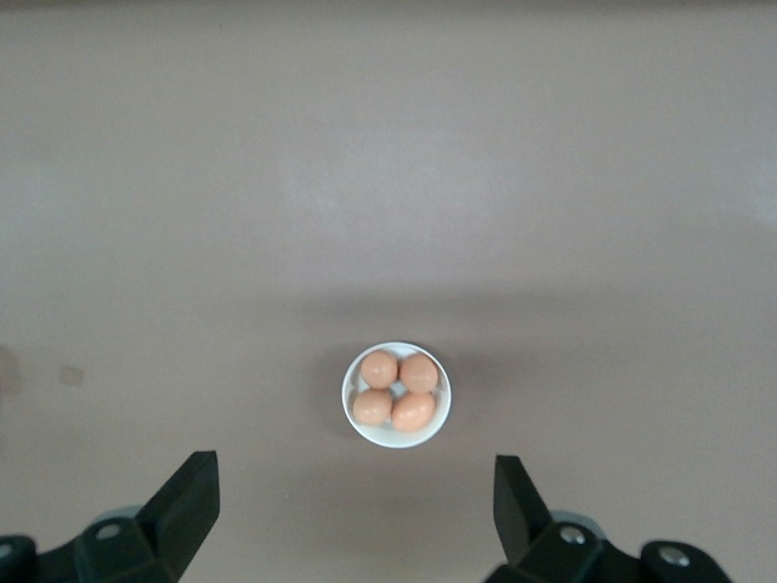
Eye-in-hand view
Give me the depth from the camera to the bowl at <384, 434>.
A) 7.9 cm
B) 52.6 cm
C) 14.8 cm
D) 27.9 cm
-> B
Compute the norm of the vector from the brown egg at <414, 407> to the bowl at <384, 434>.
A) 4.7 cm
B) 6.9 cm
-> A
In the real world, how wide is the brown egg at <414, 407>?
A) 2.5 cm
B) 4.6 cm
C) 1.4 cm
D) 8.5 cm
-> B
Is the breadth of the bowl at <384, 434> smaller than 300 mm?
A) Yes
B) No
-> A
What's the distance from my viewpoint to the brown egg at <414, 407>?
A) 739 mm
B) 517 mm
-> B
